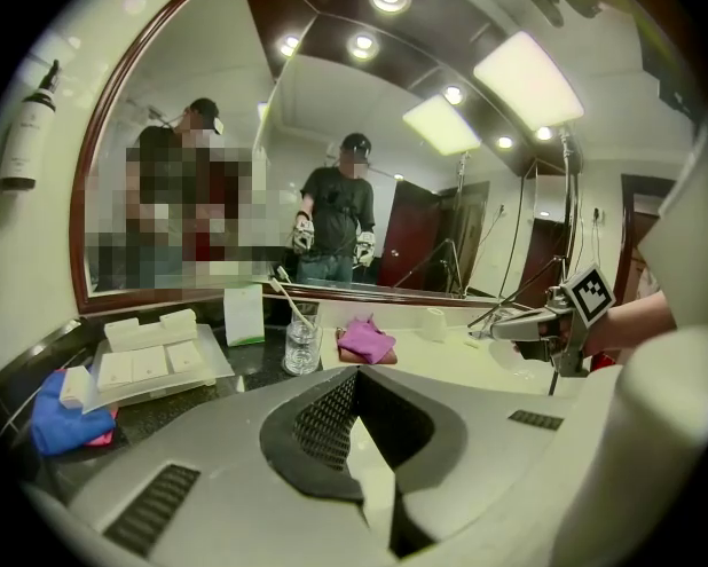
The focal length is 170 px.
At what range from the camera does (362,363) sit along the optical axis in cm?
40.9

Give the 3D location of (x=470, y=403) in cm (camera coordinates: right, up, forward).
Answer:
(4.3, -4.5, 5.0)

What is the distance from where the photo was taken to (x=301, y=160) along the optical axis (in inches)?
60.09

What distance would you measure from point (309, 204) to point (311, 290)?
780 millimetres

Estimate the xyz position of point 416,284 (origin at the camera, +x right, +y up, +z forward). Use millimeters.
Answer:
(821, -17, 2195)

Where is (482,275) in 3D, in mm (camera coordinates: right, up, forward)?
(1210, 71, 1400)

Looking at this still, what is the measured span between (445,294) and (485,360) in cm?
32.2

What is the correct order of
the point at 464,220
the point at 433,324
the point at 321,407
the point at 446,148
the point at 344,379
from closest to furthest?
the point at 321,407 < the point at 344,379 < the point at 433,324 < the point at 446,148 < the point at 464,220

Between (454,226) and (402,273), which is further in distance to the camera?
(402,273)

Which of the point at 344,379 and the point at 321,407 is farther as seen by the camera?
the point at 344,379

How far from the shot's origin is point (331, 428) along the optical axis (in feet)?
0.227

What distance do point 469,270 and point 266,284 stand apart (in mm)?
1792

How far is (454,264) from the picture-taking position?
0.922 meters

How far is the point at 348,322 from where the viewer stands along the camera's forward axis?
1.809 ft

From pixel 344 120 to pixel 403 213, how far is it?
46.82 inches

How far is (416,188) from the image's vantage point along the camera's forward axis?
6.163 feet

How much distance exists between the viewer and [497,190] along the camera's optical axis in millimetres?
1243

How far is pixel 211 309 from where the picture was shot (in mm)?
367

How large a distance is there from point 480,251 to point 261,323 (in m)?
1.838

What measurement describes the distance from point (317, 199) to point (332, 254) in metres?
0.375

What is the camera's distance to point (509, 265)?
1177 mm

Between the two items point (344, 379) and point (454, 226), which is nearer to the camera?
point (344, 379)

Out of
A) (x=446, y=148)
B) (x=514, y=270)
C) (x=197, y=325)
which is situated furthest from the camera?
(x=514, y=270)
